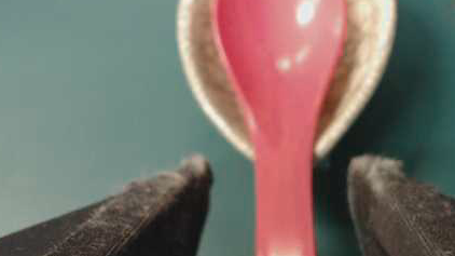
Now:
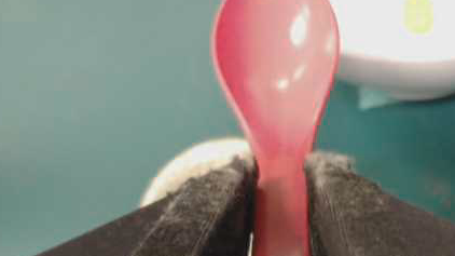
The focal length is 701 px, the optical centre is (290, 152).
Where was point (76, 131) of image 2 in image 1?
out of view
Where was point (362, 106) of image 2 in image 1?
out of view
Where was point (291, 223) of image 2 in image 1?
moved
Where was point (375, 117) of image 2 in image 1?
out of view
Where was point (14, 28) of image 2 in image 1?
out of view
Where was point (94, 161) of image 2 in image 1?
out of view
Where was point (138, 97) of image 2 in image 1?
out of view
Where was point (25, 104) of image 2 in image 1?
out of view
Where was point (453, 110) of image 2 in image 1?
out of view
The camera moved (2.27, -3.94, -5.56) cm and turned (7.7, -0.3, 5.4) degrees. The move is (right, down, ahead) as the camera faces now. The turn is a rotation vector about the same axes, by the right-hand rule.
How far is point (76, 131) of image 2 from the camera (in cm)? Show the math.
Same point in image 1: out of view, so can't triangulate
Depth ≈ 33.1 cm
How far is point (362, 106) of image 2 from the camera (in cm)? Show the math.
Same point in image 1: out of view, so can't triangulate
Depth ≈ 31.5 cm
